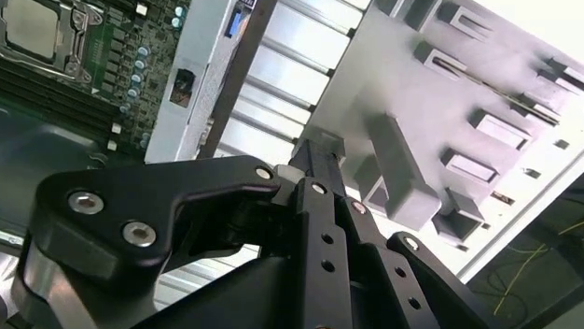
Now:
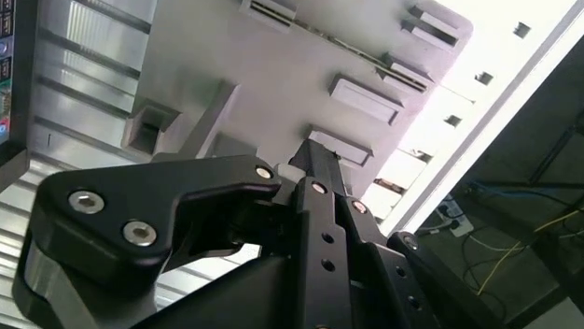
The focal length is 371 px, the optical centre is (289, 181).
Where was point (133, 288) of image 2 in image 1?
on the gripper
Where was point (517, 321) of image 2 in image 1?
[537, 321]
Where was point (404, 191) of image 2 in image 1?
[512, 201]
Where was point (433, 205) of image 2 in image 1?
[534, 214]
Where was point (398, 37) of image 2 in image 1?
[533, 82]
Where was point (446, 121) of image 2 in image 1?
[555, 144]
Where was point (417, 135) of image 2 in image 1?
[532, 156]
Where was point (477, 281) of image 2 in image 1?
[503, 283]
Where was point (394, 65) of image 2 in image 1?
[536, 106]
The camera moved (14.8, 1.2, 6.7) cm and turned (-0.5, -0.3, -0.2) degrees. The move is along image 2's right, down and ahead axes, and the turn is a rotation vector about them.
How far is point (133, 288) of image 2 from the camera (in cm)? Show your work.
Same point in image 1: it moves with the camera, so can't triangulate
Depth ≈ 7.2 cm
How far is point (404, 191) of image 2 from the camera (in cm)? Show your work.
Same point in image 1: (512, 201)
Lens distortion: small
Without the rotation = (512, 201) rotated by (0.5, 0.3, 0.2) degrees = (514, 199)
Parallax in x = 514 - 404 = 110 px
Pixels from centre = 514 - 289 = 225 px
Depth = (focal length · move right - pixels from centre · move ahead) / parallax = (371 · 14.8 - 225 · 6.7) / 110 = (5490.8 - 1507.5) / 110 = 3983.3 / 110 = 36.2 cm
